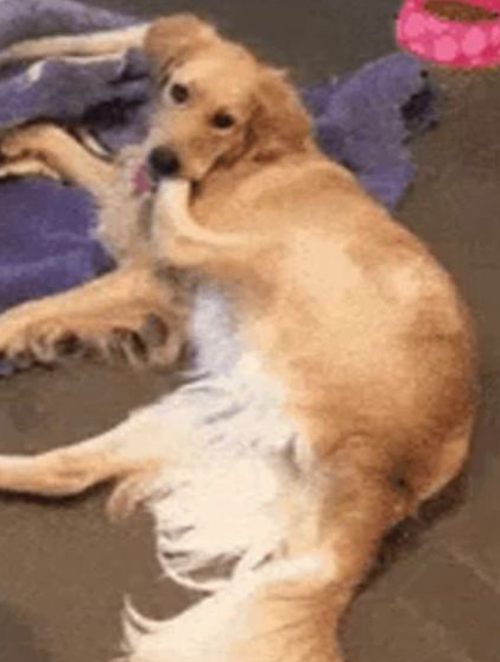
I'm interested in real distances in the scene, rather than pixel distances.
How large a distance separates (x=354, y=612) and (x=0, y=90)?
95 centimetres

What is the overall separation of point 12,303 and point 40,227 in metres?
0.17

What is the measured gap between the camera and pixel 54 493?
5.43 ft

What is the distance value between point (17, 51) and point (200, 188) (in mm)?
515

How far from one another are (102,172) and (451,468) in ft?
2.14

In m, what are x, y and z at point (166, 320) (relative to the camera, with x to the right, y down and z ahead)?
(-0.09, -0.01, 1.86)

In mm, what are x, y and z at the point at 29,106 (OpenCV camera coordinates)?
(-293, -297, 2151)

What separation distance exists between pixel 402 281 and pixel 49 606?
1.66ft

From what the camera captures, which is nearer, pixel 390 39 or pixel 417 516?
pixel 417 516

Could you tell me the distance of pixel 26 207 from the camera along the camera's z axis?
2.06 metres

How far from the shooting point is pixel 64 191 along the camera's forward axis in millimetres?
2089

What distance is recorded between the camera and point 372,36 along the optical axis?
8.47ft

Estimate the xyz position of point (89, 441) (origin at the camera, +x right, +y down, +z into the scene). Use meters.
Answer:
(-0.17, 0.11, 1.70)

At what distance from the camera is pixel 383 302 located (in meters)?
1.71

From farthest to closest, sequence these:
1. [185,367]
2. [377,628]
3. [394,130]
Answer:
[394,130] → [185,367] → [377,628]

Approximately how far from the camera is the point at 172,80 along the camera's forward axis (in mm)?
1948

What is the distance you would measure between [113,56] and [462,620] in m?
1.02

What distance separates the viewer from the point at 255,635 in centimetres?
146

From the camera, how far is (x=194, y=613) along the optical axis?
152 cm

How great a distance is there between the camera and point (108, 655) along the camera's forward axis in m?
1.51

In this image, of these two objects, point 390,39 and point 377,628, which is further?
point 390,39

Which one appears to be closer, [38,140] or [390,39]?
[38,140]

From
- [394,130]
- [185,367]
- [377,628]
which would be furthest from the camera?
[394,130]
